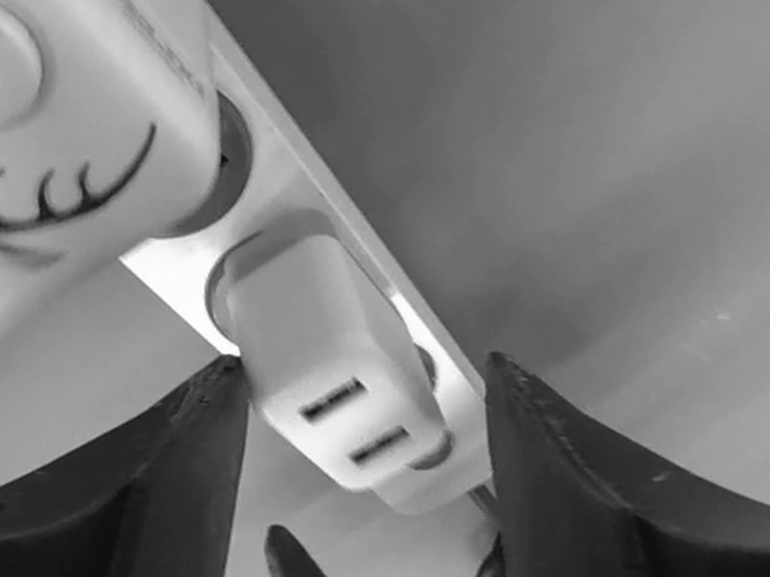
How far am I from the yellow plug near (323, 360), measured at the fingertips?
0.8 inches
